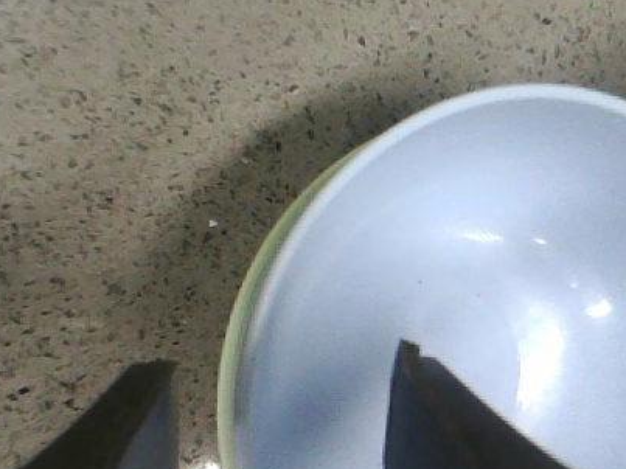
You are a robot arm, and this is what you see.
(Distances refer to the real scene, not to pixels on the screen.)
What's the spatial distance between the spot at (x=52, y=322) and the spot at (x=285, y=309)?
Approx. 6.7cm.
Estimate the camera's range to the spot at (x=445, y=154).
Approx. 17.9cm.
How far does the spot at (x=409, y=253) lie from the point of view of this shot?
Approx. 21.0cm.
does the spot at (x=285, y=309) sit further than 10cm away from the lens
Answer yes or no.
Yes.
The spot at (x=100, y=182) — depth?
Approx. 21.0cm.
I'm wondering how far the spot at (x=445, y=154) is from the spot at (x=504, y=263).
Approx. 5.4cm.
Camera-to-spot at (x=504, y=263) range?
Approx. 21.9cm.
